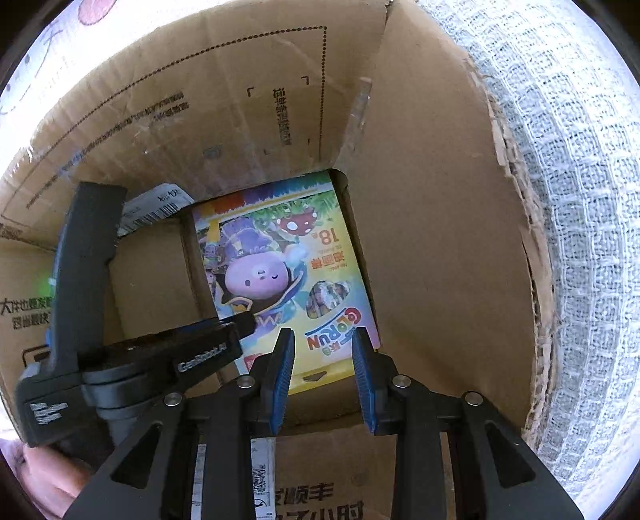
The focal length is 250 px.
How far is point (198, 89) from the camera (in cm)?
7.3
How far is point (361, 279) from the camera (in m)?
0.20
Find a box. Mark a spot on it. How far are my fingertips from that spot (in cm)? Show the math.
Where the fingertips would meet: at (320, 336), depth ≈ 12.9 cm
Box: at (279, 257), depth ≈ 19.6 cm
Forward = object depth − fingertip depth = 19.6 − 12.9 = 6.7 cm
Right of the fingertips ≈ -3.3 cm
Down from the fingertips ≈ -4.5 cm
Total distance = √(forward² + right² + down²) = √(6.7² + (-3.3)² + (-4.5)²) = 8.7 cm
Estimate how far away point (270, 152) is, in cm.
13.9
